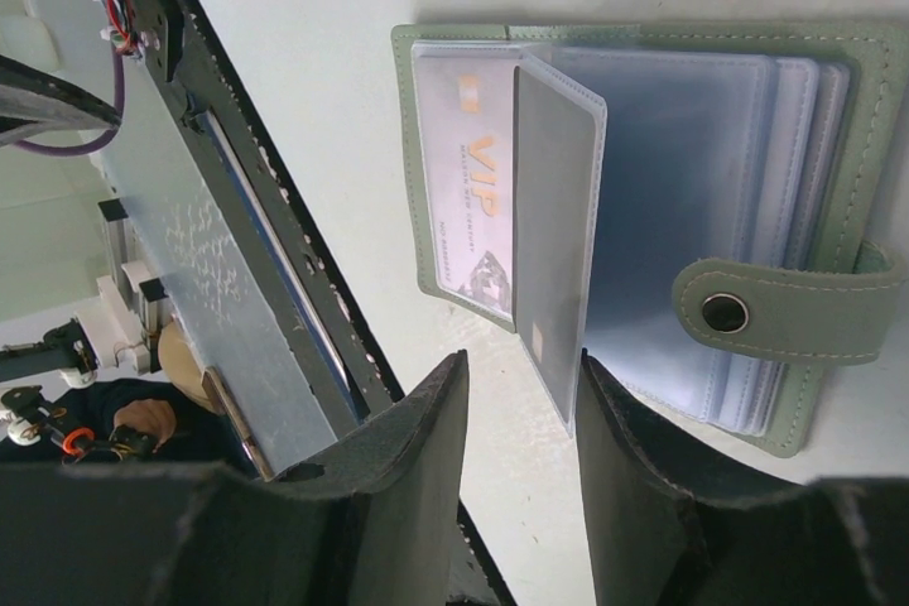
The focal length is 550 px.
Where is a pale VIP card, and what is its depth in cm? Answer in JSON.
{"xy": [463, 85], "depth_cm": 17.2}
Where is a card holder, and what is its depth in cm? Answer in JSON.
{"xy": [821, 308], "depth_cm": 10.5}
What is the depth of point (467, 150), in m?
0.181
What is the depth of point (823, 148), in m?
0.106
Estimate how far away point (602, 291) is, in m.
0.156
